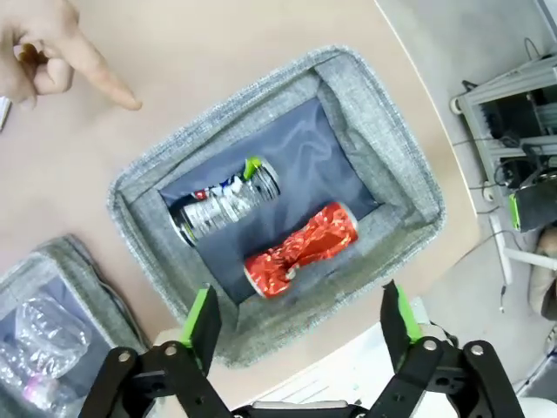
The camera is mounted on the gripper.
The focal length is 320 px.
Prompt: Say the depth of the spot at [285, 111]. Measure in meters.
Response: 0.342 meters

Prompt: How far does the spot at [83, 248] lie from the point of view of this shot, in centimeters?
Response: 31.5 centimeters

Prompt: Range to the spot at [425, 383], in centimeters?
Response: 7.7 centimeters

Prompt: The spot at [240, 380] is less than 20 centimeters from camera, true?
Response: no

